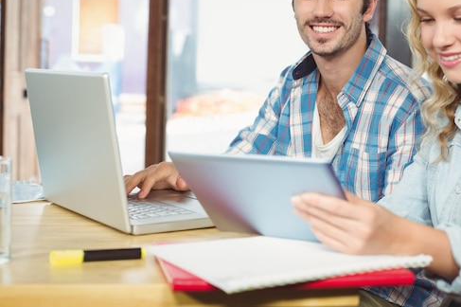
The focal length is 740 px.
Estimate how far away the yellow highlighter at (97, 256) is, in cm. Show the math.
Opposite edges: (49, 258), (145, 253)
Actual size: about 14.2 cm
Size in the image = sqrt((145 - 49)^2 + (258 - 253)^2) = 96 px
Distance = focal length * actual size / size in the image = 740 * 14.2 / 96 = 109.5 cm
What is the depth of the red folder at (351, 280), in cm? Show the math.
Opposite edges: (163, 274), (412, 284)
Actual size: about 32.0 cm
Size in the image = sqrt((412 - 163)^2 + (284 - 274)^2) = 249 px
Distance = focal length * actual size / size in the image = 740 * 32.0 / 249 = 95.1 cm
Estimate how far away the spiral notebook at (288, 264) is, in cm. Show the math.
Opposite edges: (148, 248), (430, 261)
Actual size: about 37.5 cm
Size in the image = sqrt((430 - 148)^2 + (261 - 248)^2) = 282 px
Distance = focal length * actual size / size in the image = 740 * 37.5 / 282 = 98.4 cm
